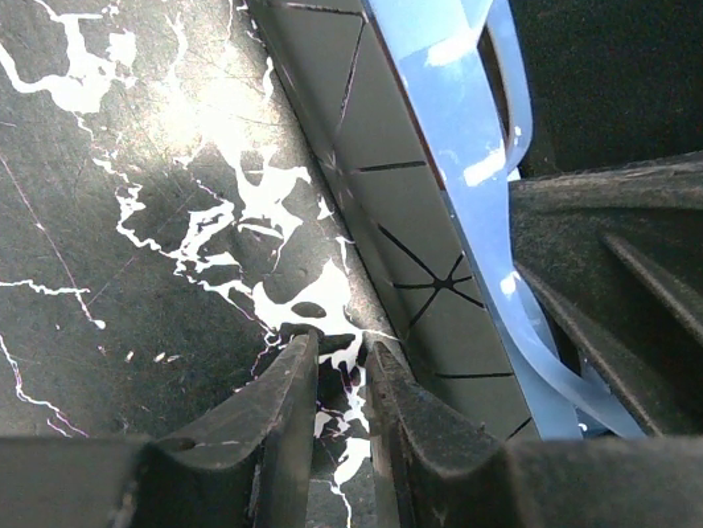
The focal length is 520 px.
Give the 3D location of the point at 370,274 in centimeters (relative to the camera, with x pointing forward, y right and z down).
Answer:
(15.1, 0.6, 0.3)

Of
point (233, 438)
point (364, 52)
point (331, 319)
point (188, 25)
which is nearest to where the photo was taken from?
point (233, 438)

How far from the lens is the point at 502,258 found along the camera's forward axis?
12.0 centimetres

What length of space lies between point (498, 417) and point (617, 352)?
0.110ft

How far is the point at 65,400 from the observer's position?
13.6 cm

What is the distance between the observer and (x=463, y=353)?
0.130 meters

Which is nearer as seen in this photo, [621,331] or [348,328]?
[621,331]

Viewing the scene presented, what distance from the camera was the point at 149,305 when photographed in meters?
0.138

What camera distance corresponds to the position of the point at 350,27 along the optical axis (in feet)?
0.355

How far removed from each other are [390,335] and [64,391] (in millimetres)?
92

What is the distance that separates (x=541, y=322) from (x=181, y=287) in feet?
0.306

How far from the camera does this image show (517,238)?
0.126 metres

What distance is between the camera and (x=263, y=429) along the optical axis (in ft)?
0.268

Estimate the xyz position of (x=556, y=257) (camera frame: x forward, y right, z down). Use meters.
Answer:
(0.121, 0.048, -0.001)

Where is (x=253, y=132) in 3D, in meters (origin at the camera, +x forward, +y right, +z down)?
(0.138, -0.026, -0.034)

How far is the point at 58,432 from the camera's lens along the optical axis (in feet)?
0.449

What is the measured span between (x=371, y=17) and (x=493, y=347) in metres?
0.078

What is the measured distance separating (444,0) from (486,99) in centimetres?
2.2

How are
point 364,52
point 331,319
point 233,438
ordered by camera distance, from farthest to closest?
point 331,319
point 364,52
point 233,438

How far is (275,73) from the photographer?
0.450 feet

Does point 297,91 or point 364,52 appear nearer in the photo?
point 364,52

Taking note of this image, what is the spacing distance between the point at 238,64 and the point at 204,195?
3.5 cm
